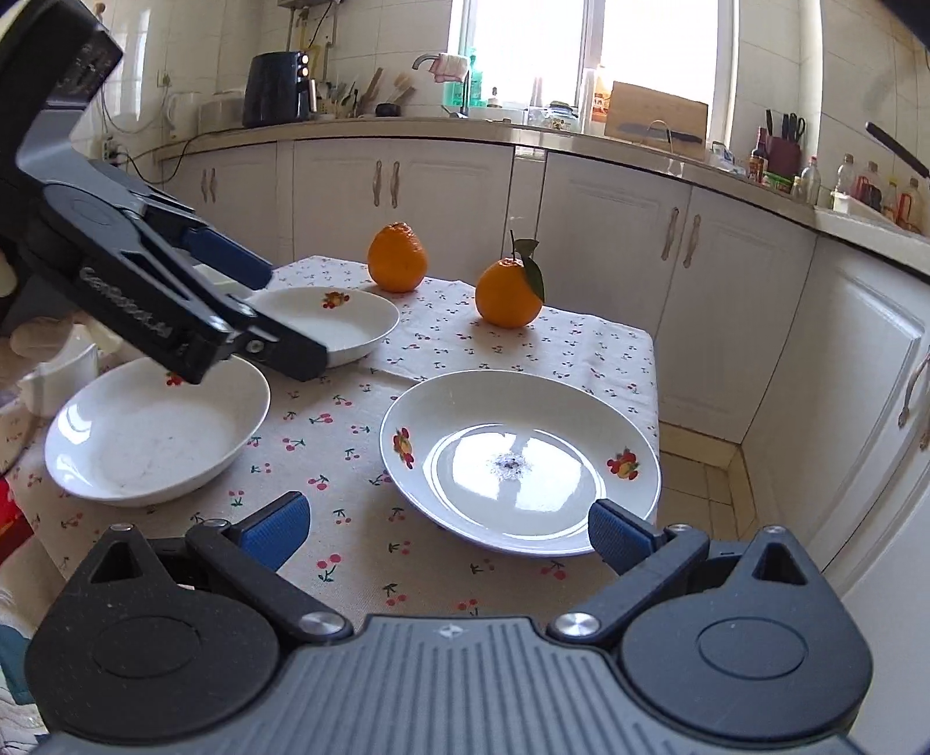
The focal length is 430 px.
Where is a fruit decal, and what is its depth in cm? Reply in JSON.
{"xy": [401, 441], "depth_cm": 27.7}
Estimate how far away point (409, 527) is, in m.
0.243
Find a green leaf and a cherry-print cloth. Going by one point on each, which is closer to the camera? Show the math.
Green leaf: at (534, 276), depth ≈ 46.5 cm
Cherry-print cloth: at (372, 554), depth ≈ 22.4 cm
Comparison: 22.4 < 46.5
Closer: cherry-print cloth
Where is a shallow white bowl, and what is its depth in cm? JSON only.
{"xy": [508, 460], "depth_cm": 29.8}
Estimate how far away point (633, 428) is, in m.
0.294
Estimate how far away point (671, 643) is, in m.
0.048
